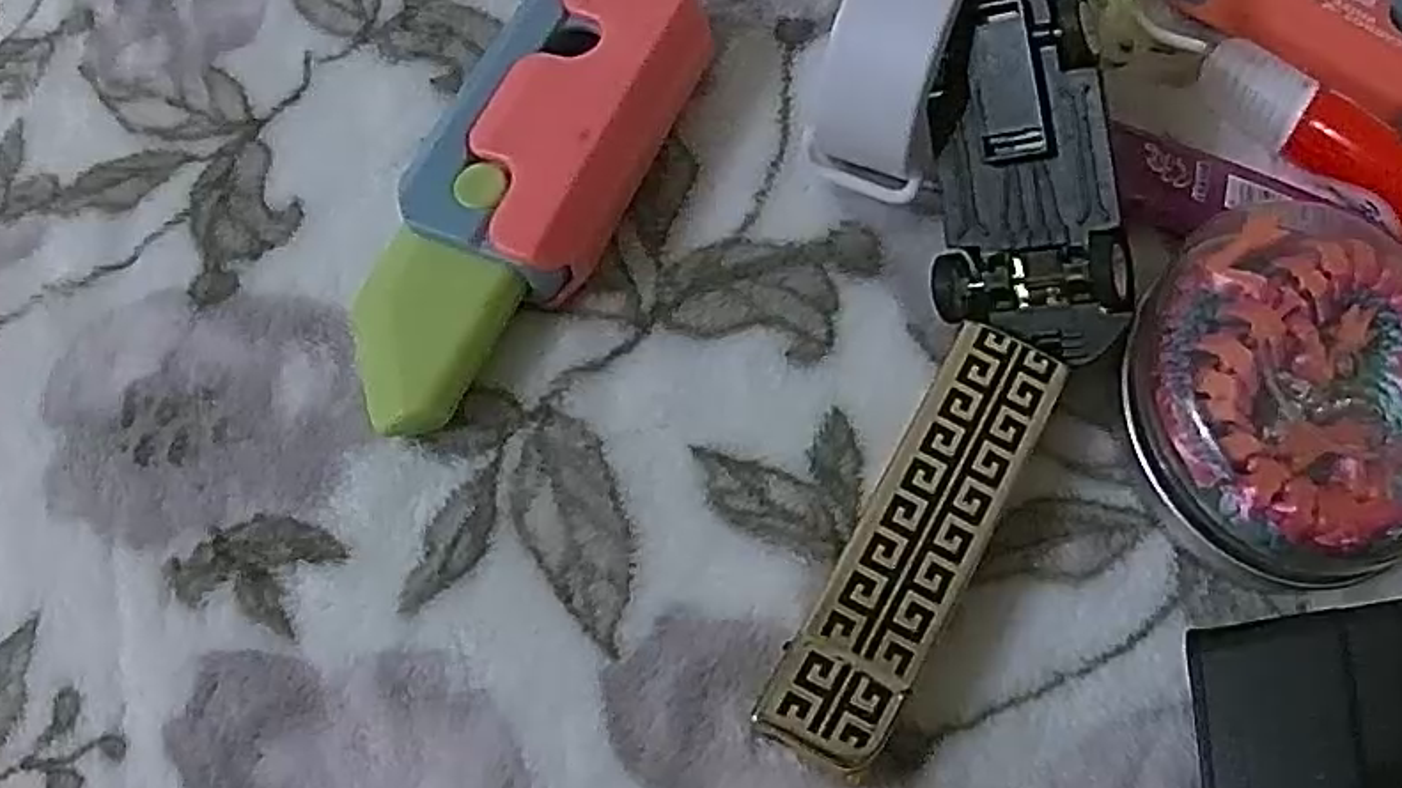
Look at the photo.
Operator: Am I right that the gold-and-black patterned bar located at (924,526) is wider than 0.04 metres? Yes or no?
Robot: No
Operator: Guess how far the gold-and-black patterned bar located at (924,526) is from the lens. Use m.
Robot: I'd say 0.18 metres.
